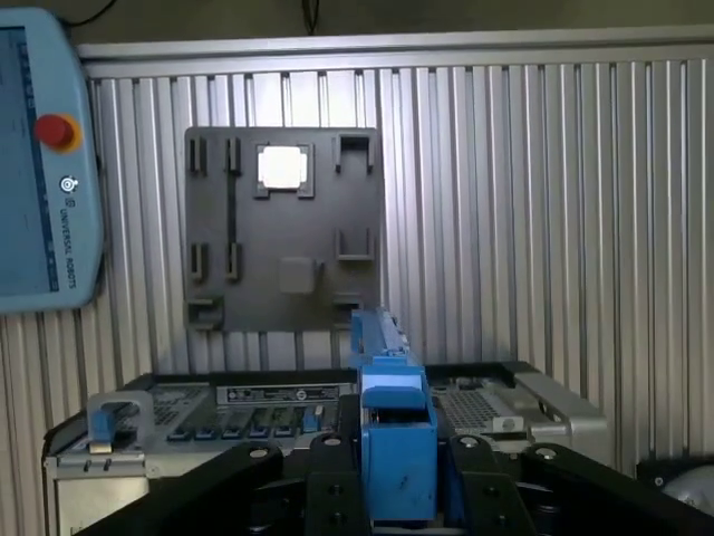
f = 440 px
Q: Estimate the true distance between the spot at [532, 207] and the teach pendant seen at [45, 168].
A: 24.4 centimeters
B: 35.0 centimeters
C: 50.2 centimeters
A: C
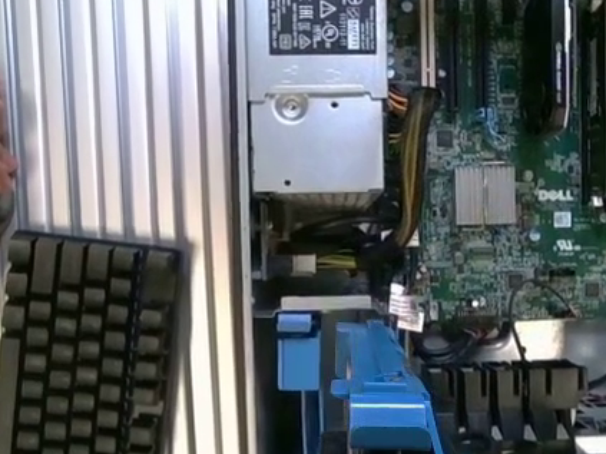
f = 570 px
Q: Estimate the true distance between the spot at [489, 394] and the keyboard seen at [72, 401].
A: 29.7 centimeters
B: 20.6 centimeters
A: A
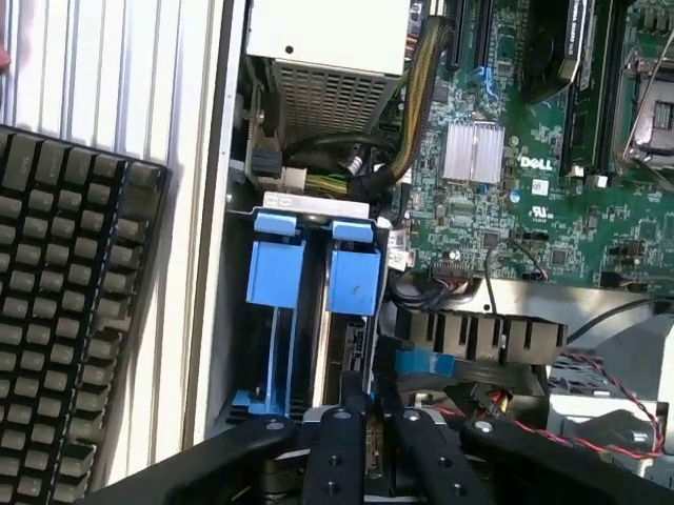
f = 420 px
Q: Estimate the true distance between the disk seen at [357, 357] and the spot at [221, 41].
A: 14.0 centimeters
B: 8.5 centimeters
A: A
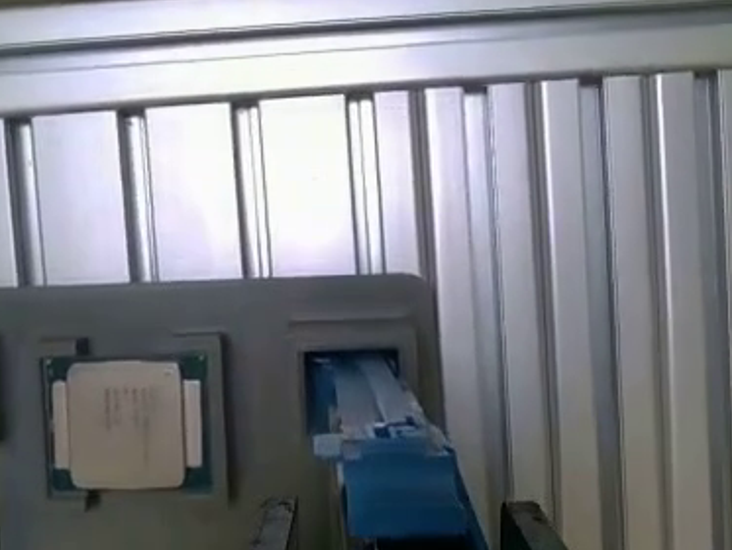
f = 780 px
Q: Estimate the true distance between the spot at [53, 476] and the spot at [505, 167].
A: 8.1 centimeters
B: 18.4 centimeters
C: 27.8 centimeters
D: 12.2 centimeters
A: B
